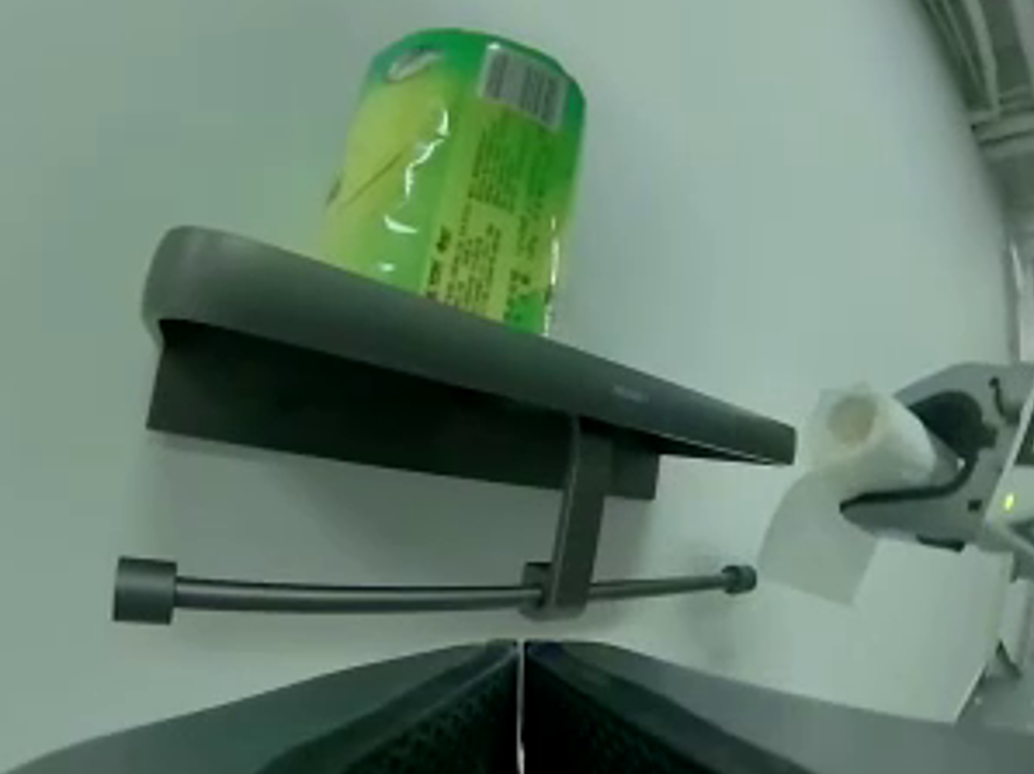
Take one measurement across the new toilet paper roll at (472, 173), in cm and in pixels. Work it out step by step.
Actual size ≈ 7.7 cm
Edges: (348, 138), (572, 202)
Size in pixels = √((572 − 348)² + (202 − 138)²) = 233 px
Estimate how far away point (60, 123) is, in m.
0.147
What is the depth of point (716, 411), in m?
0.209
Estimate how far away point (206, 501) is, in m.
0.183
